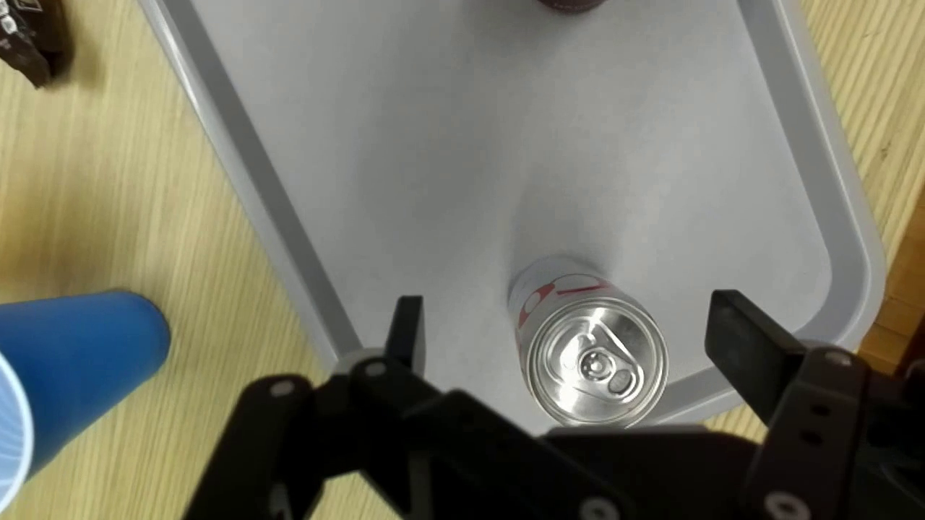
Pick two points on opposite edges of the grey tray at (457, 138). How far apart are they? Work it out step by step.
True span ≈ 33.8 cm
Edge pixels: (249, 215), (870, 215)
Span in pixels = 870 - 249 = 621 px
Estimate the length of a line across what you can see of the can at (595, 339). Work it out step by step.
True span ≈ 5.6 cm
Edge pixels: (519, 356), (657, 326)
Span in pixels = √((657 - 519)² + (356 - 326)²) = 141 px
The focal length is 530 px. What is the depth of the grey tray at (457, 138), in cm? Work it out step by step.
Depth = focal length × true span / span in pixels = 530 × 33.8 / 621 = 28.8 cm
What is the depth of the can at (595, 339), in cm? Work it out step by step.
Depth = focal length × true span / span in pixels = 530 × 5.6 / 141 = 21.0 cm
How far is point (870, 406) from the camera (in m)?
0.11
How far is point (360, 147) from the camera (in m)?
0.30
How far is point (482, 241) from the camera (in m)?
0.30
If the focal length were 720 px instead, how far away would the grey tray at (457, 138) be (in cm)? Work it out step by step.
Depth = focal length × true span / span in pixels = 720 × 33.8 / 621 = 39.2 cm
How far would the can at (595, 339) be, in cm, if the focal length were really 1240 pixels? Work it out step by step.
Depth = focal length × true span / span in pixels = 1240 × 5.6 / 141 = 49.2 cm
